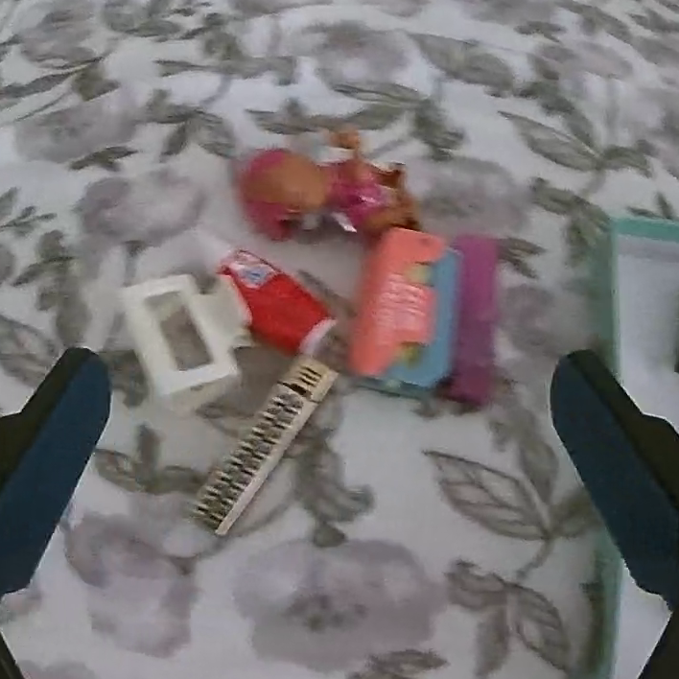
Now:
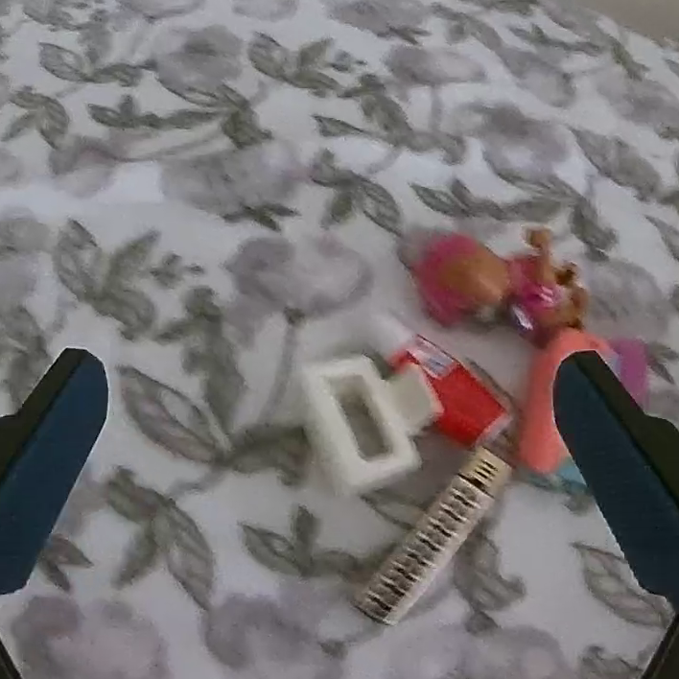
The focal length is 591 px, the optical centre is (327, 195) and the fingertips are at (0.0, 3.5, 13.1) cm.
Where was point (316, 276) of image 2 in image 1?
[153, 207]
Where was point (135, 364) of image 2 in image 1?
out of view
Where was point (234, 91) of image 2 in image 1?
[86, 50]
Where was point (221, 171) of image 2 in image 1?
[67, 124]
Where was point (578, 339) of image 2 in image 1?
[411, 239]
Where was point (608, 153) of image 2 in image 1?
[453, 53]
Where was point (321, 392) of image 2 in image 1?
[139, 312]
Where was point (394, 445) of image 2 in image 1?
[213, 356]
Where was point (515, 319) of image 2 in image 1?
[337, 224]
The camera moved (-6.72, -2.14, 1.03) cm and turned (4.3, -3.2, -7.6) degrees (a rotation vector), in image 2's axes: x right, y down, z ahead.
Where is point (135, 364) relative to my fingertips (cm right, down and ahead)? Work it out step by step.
Same point in image 1: out of view, so can't triangulate
Depth by eye: about 24.4 cm
Right of the camera: about -8.5 cm
Down from the camera: about 7.5 cm
From the fingertips = (right, down, depth) - fingertips = (-8.5, 7.5, 24.4) - (0.0, 3.5, 13.1) = (-8.5, 4.0, 11.3) cm
Between the fingers? no
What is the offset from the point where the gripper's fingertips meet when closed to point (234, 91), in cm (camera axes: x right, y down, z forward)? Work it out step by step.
Same point in image 1: (86, 50)
Lens distortion: too large to triangulate
Depth by eye: about 35.8 cm
Right of the camera = (x - centre x) * depth / focal length = (234 - 327) * 35.8 / 591 = -5.6 cm
Down from the camera = (y - centre y) * depth / focal length = (91 - 195) * 35.8 / 591 = -6.3 cm
From the fingertips = (right, down, depth) - fingertips = (-5.6, -6.3, 35.8) - (0.0, 3.5, 13.1) = (-5.6, -9.8, 22.7) cm
Between the fingers? no
